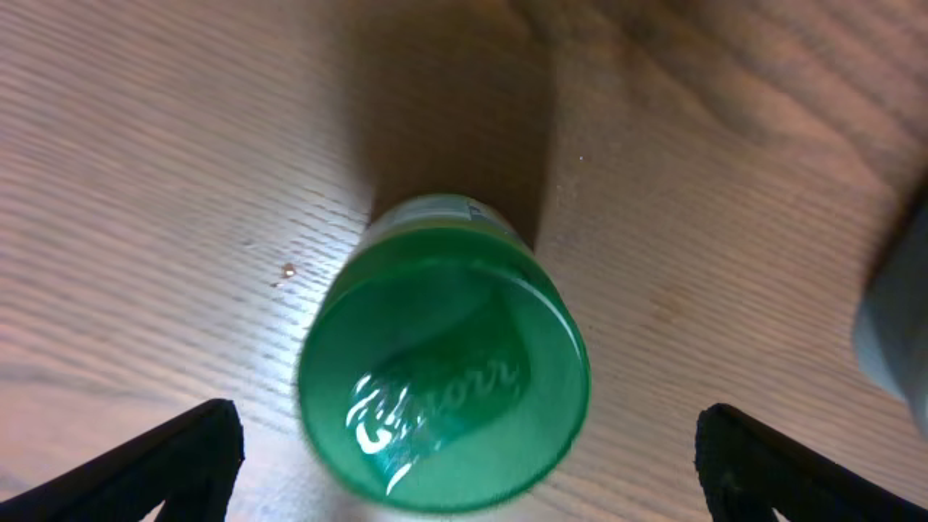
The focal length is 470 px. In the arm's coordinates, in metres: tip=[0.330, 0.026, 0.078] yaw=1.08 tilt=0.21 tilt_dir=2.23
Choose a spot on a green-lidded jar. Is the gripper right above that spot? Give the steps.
Green-lidded jar: at (442, 374)
Going straight down, the gripper lands at: (458, 399)
Gap right in the image ≈ -0.003 m
Gap up in the image ≈ 0.006 m
Image right, in the arm's axes = (cos(yaw), sin(yaw)) = (cos(1.08), sin(1.08)) = (0.471, 0.882)
Image up, in the arm's axes = (-sin(yaw), cos(yaw)) = (-0.882, 0.471)
Move = gap right × image right + gap up × image up = -0.003 × (0.471, 0.882) + 0.006 × (-0.882, 0.471) = (-0.007, 0.000) m
New position = tip + move = (0.330, 0.026) + (-0.007, 0.000) = (0.323, 0.026) m
Distance to move = √((-0.007)² + 0.000²) = 0.007 m
Lined up (within 0.02 m)? 0.007 < 0.02, so yes
